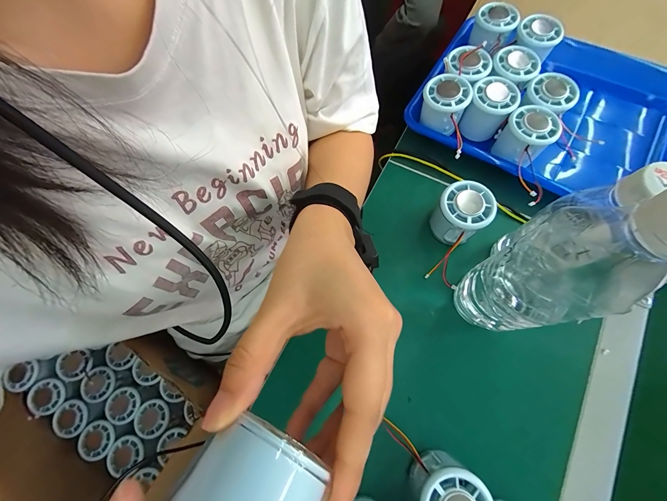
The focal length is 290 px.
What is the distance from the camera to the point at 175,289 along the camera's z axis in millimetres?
235

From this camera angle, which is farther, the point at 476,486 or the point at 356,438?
the point at 476,486

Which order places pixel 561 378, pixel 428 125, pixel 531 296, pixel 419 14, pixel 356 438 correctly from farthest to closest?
pixel 419 14 → pixel 428 125 → pixel 561 378 → pixel 531 296 → pixel 356 438

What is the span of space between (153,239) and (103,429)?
0.482 m

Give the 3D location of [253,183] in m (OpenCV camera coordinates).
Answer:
(-0.064, -0.053, 0.229)

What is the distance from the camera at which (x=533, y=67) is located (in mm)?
355

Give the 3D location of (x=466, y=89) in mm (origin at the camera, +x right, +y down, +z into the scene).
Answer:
(161, -195, 347)

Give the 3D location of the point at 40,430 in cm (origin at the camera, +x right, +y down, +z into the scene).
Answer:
(-46.3, 28.4, 45.2)

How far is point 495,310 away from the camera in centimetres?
29.4

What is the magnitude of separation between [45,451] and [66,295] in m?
0.472

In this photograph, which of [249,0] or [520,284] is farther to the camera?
[520,284]

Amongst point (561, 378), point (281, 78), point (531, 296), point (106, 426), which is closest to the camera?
point (281, 78)

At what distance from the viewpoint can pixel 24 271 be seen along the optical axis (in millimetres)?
147

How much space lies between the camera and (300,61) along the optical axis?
233 mm

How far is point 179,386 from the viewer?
0.391 meters

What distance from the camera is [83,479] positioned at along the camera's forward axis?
435 millimetres

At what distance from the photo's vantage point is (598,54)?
0.400m

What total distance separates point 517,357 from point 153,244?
38.6 cm

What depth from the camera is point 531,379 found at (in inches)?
12.57

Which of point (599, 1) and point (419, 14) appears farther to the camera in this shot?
point (419, 14)

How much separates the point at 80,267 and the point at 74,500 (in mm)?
471

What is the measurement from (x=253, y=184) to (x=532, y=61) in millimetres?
382

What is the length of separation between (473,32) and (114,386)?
31.43 inches
